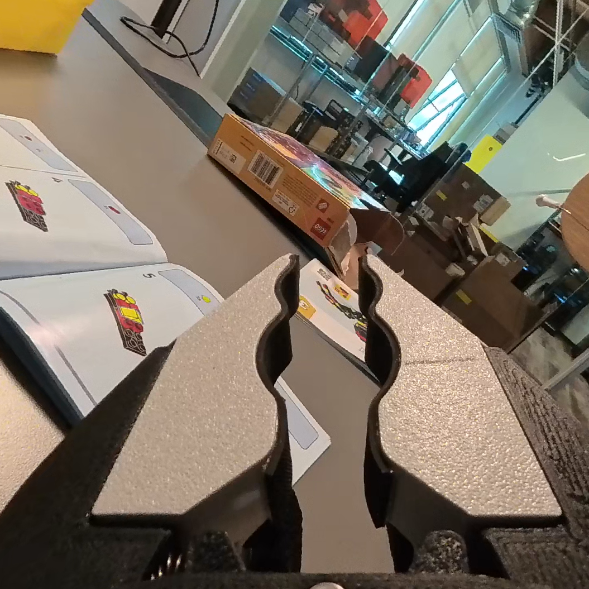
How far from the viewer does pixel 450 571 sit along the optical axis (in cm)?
5.5

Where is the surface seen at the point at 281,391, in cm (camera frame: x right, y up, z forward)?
(-0.5, -5.1, 23.4)

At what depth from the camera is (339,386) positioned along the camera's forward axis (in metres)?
0.28

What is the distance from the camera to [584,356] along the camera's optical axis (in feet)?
10.75

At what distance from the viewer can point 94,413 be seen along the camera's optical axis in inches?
3.27

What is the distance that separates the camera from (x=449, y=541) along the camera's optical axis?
0.190 feet

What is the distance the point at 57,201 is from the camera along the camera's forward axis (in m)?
0.23

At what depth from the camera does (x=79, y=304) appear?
18.9 centimetres

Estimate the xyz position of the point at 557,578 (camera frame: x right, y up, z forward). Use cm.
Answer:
(3.3, -3.6, 5.3)

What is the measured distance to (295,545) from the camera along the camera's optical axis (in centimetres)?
17.2

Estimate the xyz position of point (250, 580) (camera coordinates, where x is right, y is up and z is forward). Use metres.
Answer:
(-0.005, -0.034, 0.053)

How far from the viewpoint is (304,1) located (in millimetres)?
3486
